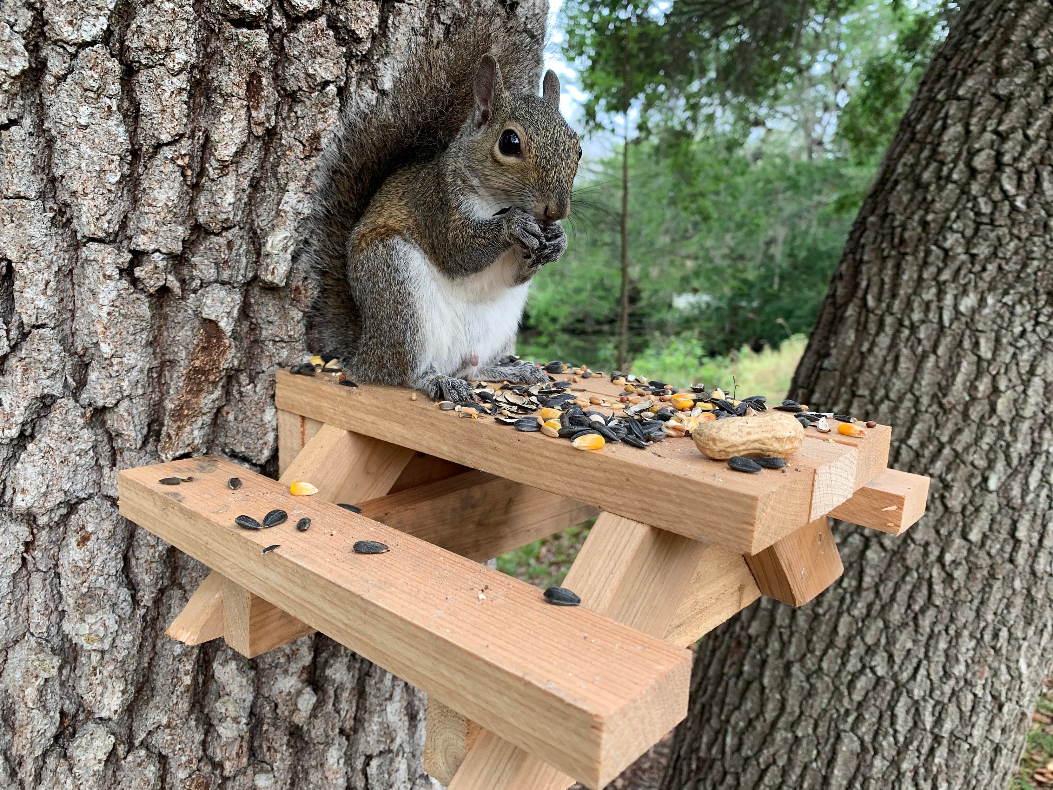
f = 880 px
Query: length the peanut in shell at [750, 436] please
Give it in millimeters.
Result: 38
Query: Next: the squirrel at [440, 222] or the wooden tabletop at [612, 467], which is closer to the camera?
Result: wooden tabletop
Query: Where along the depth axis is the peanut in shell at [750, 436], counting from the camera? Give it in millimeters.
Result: 299
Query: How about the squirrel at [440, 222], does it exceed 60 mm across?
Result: Yes.
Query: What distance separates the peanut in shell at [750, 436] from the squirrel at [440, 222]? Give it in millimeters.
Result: 188
